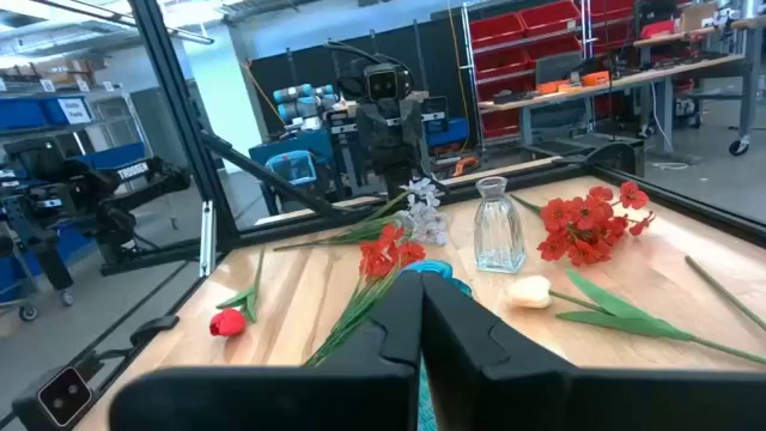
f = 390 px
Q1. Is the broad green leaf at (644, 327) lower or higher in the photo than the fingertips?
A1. Lower.

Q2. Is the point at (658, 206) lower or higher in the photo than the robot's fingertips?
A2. Higher.

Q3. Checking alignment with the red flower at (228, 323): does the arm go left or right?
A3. Left.

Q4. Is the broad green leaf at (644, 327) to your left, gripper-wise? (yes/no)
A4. No.

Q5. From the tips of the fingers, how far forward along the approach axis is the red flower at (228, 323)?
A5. 28.9 cm.

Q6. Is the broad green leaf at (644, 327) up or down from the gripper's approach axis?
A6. Down.

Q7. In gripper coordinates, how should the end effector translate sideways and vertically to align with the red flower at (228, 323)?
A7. Left: 19.8 cm, down: 22.2 cm.

